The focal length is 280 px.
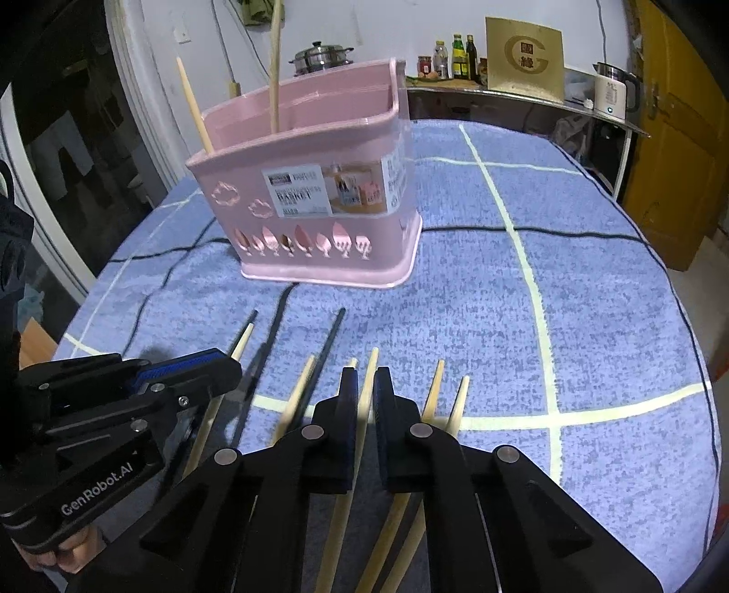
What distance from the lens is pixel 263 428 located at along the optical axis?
5.42 inches

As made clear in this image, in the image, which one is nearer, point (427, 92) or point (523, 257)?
point (523, 257)

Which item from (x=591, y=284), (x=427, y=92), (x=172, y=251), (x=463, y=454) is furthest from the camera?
(x=427, y=92)

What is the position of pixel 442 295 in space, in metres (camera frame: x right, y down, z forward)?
(0.051, -0.007, 0.173)

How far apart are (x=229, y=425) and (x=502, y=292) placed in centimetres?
18.7

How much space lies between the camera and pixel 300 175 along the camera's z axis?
0.14 metres

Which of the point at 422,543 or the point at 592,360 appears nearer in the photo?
the point at 422,543

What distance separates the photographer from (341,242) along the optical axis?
175 mm

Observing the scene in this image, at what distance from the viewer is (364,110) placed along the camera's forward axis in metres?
0.14

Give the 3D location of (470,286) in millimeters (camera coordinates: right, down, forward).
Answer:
(70, -13, 174)

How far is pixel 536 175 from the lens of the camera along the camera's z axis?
264mm

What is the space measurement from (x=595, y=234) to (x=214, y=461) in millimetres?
301

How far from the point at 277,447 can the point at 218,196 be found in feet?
0.56

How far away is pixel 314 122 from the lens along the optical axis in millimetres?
151

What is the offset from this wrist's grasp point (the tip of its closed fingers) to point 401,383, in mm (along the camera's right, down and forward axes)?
(19, 4, 12)

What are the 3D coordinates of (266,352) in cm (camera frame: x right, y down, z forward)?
(-6.2, 2.9, 17.0)

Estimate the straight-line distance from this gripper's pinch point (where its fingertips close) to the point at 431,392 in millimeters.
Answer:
35

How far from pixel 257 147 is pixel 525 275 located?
0.19 metres

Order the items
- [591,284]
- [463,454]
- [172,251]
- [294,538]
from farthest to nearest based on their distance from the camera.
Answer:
[172,251]
[591,284]
[463,454]
[294,538]

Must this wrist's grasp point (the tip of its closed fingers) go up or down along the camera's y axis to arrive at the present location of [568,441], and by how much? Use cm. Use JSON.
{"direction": "down", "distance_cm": 3.2}

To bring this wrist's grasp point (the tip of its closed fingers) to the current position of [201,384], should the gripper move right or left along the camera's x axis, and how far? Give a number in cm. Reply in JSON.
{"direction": "left", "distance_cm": 7.4}

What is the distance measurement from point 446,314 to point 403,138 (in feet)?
0.35

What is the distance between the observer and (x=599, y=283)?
15.2 cm

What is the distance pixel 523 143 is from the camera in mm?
334

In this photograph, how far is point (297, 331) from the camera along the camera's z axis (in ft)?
0.58

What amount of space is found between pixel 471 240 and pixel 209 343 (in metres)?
0.21
